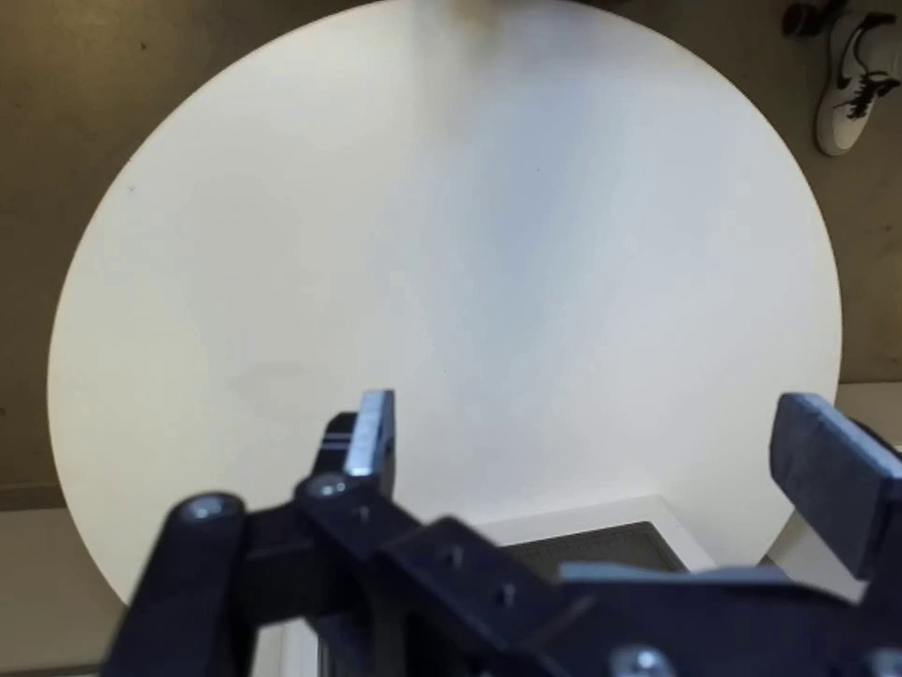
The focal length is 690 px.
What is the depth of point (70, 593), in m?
1.256
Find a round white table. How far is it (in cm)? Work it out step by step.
Pixel: (451, 281)
Edges: (56, 312), (835, 266)
Span in pixels = sqrt((835 - 56)**2 + (312 - 266)**2) = 780 px
Physical span ~ 84.1 cm
Depth = focal length * physical span / span in pixels = 690 * 84.1 / 780 = 74.4 cm
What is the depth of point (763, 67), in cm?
143.0
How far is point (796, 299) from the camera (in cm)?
80.0
